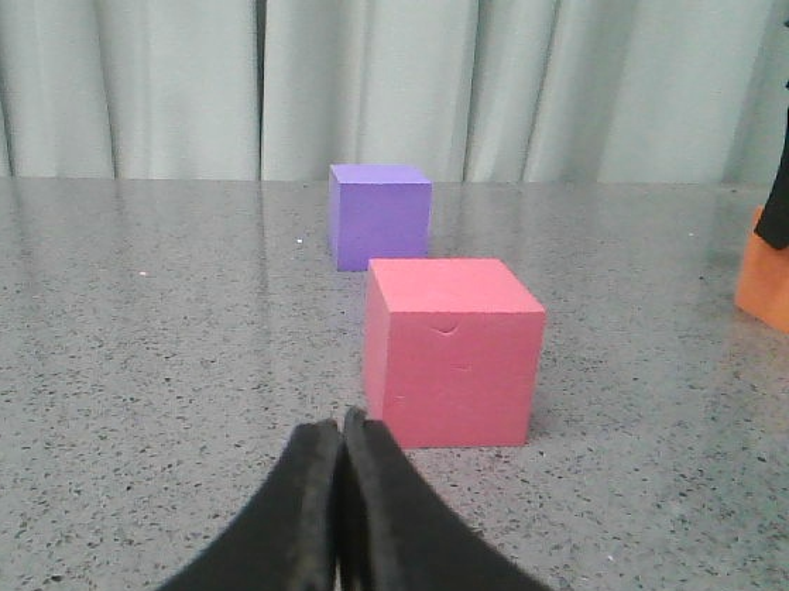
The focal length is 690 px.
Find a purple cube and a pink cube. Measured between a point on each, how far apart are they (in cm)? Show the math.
Purple cube: pixel (380, 203), depth ≈ 44.6 cm
Pink cube: pixel (455, 327), depth ≈ 25.4 cm
Offset across the image ≈ 7.6 cm
Depth offset = 44.6 − 25.4 = 19.2 cm
Total distance = √(offset across the image² + depth offset²) = √(7.6² + 19.2²) = 20.6 cm
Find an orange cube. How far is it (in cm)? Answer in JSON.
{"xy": [762, 289], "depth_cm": 40.3}
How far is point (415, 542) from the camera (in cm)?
7.8
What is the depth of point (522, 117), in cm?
71.0
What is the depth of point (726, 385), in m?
0.334
